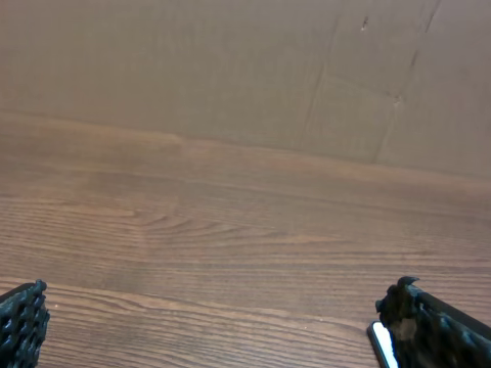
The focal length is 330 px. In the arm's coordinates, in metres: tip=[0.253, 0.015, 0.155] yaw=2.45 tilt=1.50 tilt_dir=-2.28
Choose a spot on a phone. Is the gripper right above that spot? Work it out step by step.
Phone: at (375, 332)
Where the gripper would land: below the picture
Offset right in the picture ≈ 0.178 m
Offset up in the picture ≈ 0.121 m
Picture right, in the arm's axes = (cos(yaw), sin(yaw)) = (cos(2.45), sin(2.45)) = (-0.770, 0.638)
Picture up, in the arm's axes = (-sin(yaw), cos(yaw)) = (-0.638, -0.770)
Move = offset right * picture right + offset up * picture up = 0.178 * (-0.770, 0.638) + 0.121 * (-0.638, -0.770) = (-0.214, 0.020) m
Goal = tip + move = (0.253, 0.015) + (-0.214, 0.020) = (0.039, 0.035) m
Distance to move = sqrt((-0.214)^2 + 0.020^2) = 0.215 m
Lined up (within 0.02 m)? 0.215 >= 0.02, so no
